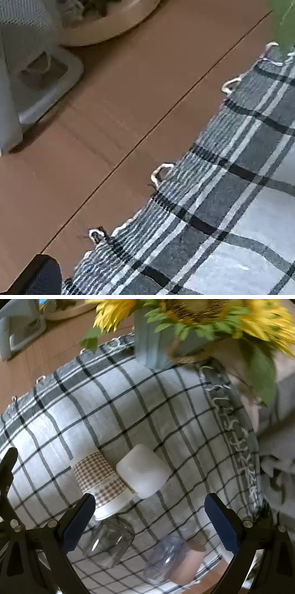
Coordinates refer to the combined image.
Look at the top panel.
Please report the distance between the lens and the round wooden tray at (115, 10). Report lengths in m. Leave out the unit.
0.385
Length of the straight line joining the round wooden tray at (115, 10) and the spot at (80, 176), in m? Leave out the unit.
0.207
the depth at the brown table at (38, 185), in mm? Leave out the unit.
322
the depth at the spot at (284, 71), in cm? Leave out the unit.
30.3
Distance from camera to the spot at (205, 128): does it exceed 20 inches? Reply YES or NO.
NO
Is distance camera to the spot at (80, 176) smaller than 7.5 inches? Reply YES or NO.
NO
